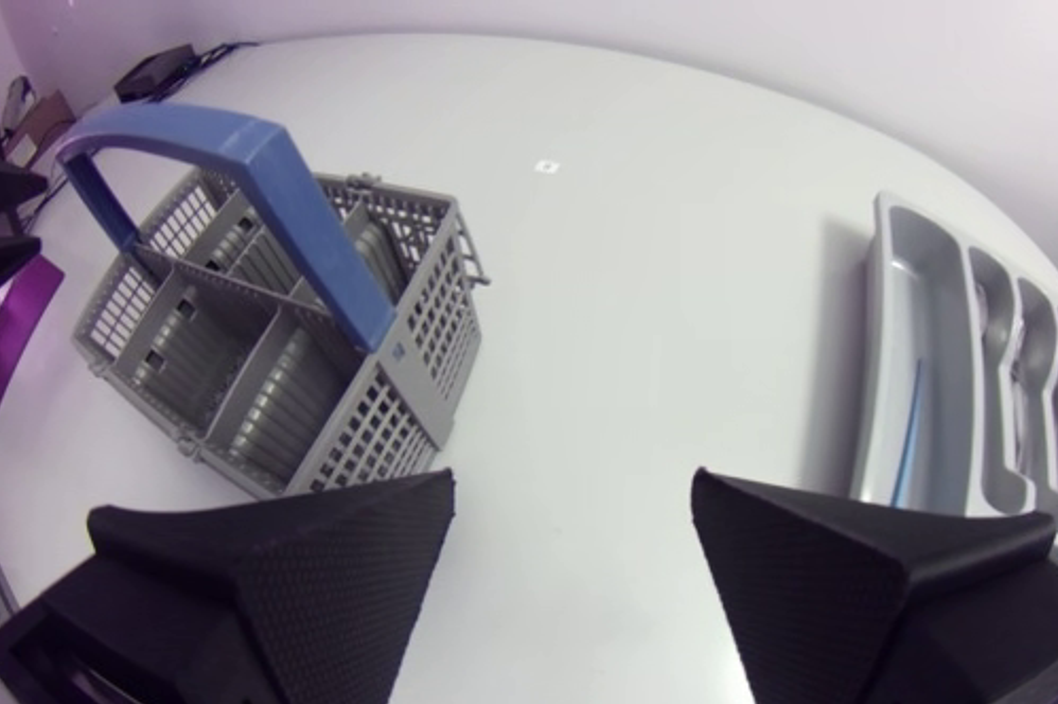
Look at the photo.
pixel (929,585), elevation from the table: 8.5 in.
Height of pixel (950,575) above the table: 8.5 in.
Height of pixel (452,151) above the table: 0.0 in.
